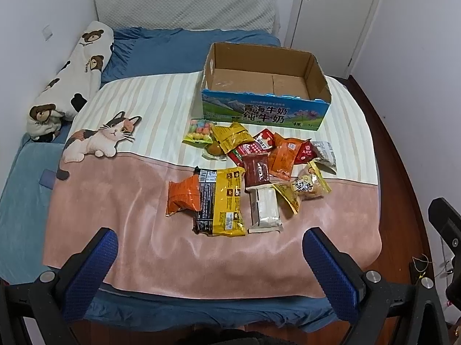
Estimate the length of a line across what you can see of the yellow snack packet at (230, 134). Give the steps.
Physical size ≈ 8.0 cm
Opposite edges: (217, 141), (245, 128)
Size in pixels = √((245 − 217)² + (141 − 128)²) = 31 px
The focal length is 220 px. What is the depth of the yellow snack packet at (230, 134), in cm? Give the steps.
Distance from the camera = focal length × physical size / size in pixels = 220 × 8.0 / 31 = 56.8 cm
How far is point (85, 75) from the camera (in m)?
1.150
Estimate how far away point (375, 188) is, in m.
0.490
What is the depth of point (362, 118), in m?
0.595
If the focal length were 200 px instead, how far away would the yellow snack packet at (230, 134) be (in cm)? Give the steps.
Distance from the camera = focal length × physical size / size in pixels = 200 × 8.0 / 31 = 51.6 cm
